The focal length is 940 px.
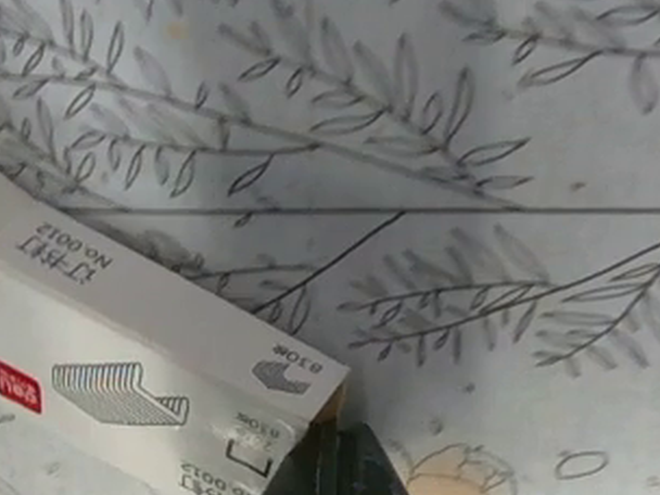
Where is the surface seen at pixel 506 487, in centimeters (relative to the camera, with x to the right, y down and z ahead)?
(2.8, 3.8, 14.4)

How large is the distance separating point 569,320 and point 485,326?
0.01 m

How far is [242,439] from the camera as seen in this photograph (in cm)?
14.5

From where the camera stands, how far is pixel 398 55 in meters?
0.12

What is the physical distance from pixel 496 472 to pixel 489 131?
57 millimetres

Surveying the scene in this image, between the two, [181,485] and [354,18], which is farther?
[181,485]

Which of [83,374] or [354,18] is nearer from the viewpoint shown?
[354,18]

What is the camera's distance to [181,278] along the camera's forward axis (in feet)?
0.46

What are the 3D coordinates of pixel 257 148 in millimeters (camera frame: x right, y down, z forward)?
(-10, -13, 127)

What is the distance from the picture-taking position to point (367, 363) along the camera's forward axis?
14.0cm

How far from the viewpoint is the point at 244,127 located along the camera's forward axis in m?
0.13

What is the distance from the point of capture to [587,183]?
11.5 centimetres

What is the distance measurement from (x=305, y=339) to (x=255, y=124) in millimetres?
35

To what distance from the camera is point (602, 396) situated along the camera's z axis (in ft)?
0.43

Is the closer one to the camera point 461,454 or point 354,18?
point 354,18

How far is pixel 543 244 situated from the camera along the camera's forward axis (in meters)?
0.12

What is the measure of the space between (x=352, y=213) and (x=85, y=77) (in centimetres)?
4.1

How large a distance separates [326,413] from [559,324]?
3.9cm

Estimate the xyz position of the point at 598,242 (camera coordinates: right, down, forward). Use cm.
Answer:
(3.4, -0.1, 11.9)

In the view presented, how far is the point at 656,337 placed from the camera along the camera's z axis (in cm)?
12.3

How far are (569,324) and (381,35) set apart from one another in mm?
46
